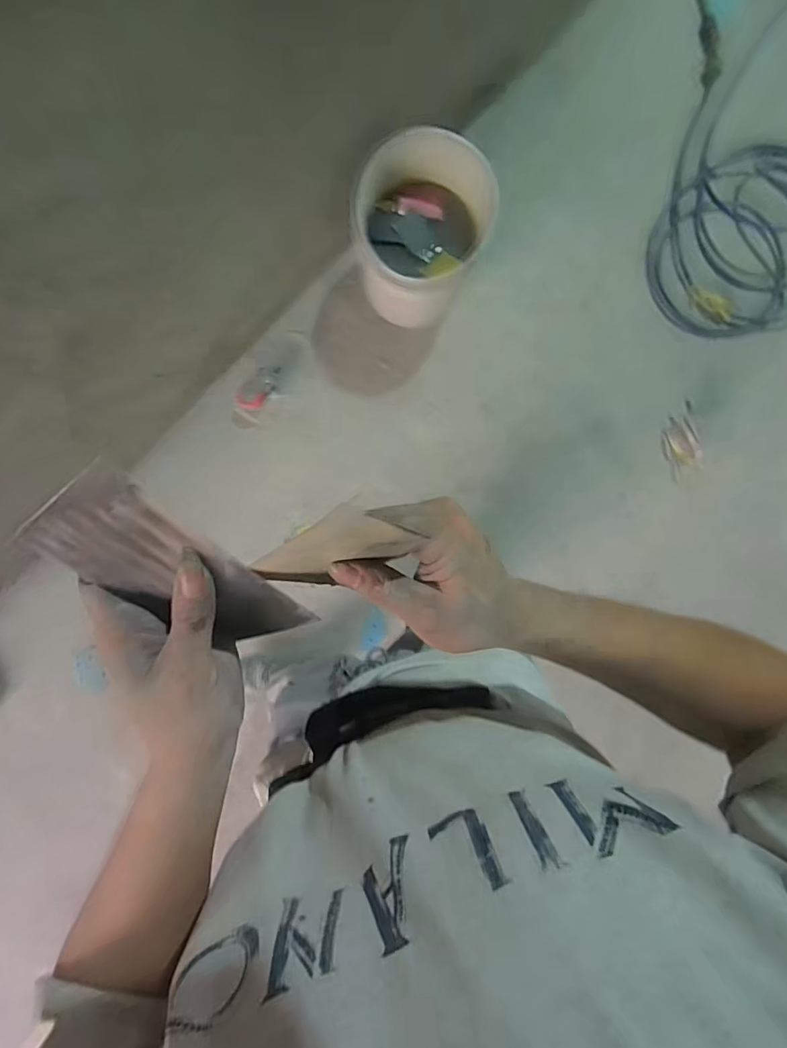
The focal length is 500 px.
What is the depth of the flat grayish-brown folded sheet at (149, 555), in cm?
28.1
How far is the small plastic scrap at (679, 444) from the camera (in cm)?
147.2
